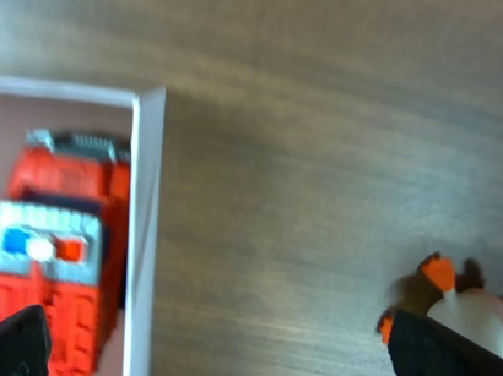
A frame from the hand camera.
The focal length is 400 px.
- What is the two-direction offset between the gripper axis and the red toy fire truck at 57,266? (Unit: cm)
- The gripper should go 6.6 cm to the left and 2.1 cm down.
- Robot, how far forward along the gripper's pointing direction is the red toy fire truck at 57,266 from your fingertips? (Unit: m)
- 0.051 m from the fingertips.
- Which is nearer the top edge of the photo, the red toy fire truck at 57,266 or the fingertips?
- The red toy fire truck at 57,266 is nearer the top of the photo than the fingertips.
